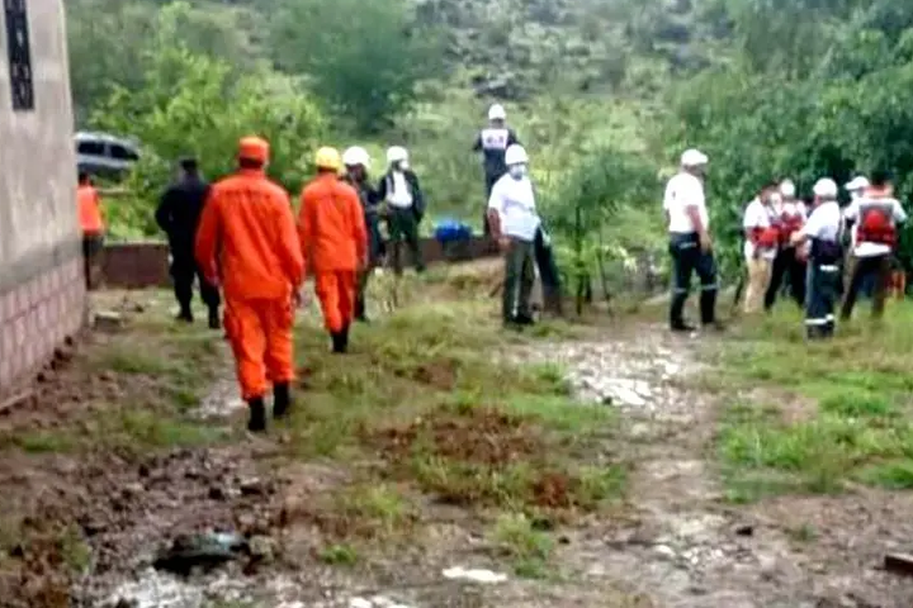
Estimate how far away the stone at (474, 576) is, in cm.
672.7
